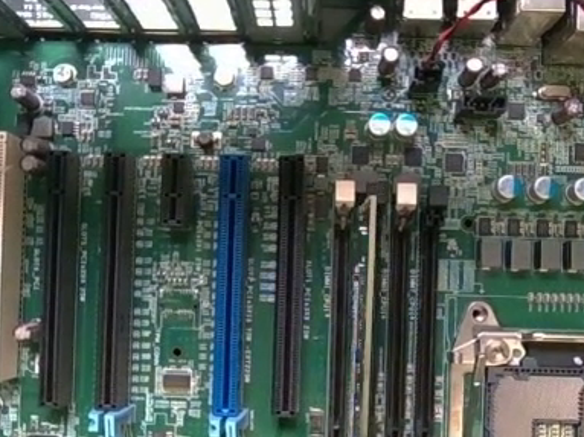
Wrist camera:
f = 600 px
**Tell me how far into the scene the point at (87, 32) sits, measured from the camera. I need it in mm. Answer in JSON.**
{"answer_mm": 223}

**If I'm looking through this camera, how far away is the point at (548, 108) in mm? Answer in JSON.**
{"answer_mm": 217}

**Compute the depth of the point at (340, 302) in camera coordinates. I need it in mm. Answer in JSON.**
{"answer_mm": 211}

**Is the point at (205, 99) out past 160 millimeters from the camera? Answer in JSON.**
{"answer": true}

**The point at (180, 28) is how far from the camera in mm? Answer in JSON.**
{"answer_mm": 217}

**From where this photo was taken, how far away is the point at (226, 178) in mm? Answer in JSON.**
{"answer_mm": 212}

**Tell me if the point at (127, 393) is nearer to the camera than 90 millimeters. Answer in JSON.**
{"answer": false}

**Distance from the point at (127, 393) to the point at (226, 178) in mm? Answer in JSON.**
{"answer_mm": 84}

